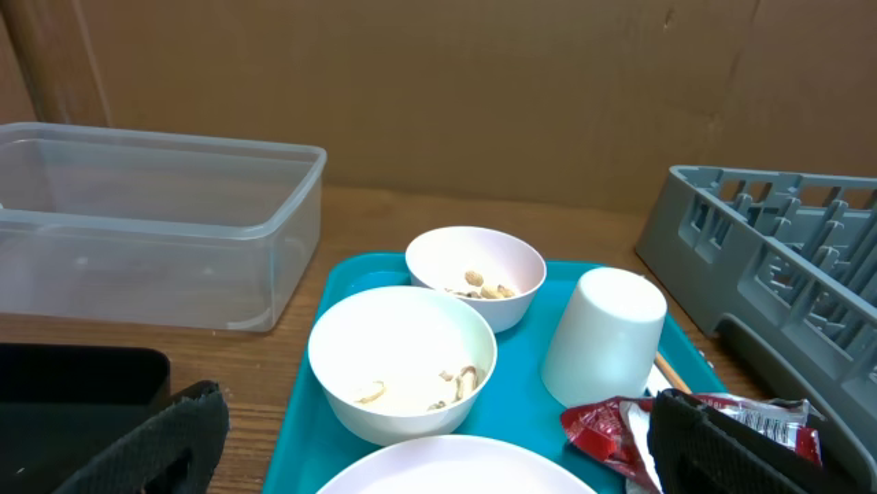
Suppose someone nudged the white cup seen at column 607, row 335 farther from the gripper. In the camera's view, would it shift left or right?
=> Right
Which edge of the white cup, left or right as the camera sees it, should a person grab to hold it at the end farthest from the gripper?
=> Right
